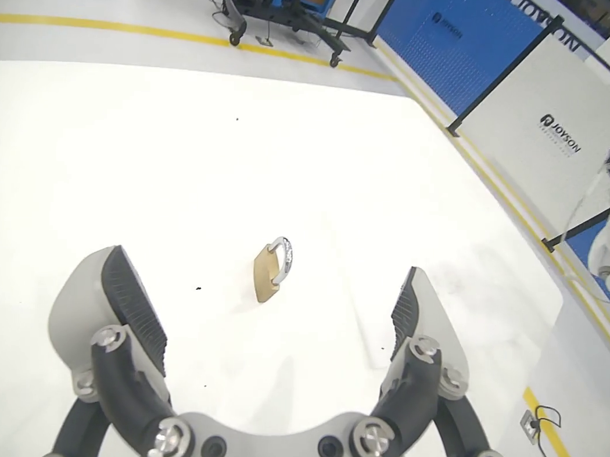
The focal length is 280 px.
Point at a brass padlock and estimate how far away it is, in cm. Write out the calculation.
Location: (268, 273)
Opposite edges: (255, 294), (286, 239)
Span in pixels = sqrt((286 - 255)^2 + (294 - 239)^2) = 63 px
Real span: about 5.7 cm
Depth = focal length * real span / span in pixels = 280 * 5.7 / 63 = 25.3 cm
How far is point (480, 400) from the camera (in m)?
0.322
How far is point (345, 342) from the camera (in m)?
0.277
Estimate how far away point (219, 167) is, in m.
0.311
